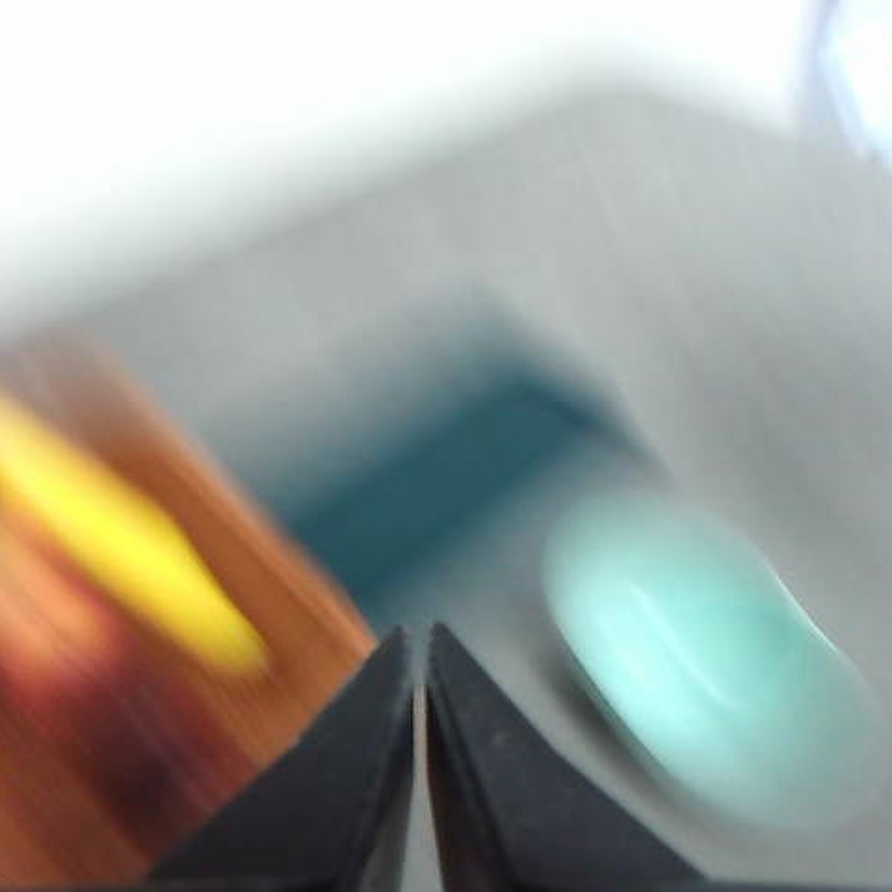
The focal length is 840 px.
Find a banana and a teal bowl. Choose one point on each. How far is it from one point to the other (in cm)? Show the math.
Banana: at (93, 523), depth ≈ 45.1 cm
Teal bowl: at (705, 651), depth ≈ 45.5 cm
Offset across the image ≈ 33.4 cm
Depth offset = 45.5 − 45.1 = 0.4 cm
Straight-line distance = √(offset across the image² + depth offset²) = √(33.4² + 0.4²) = 33.4 cm
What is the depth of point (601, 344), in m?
0.657
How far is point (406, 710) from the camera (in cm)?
10.0
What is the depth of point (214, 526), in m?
0.454
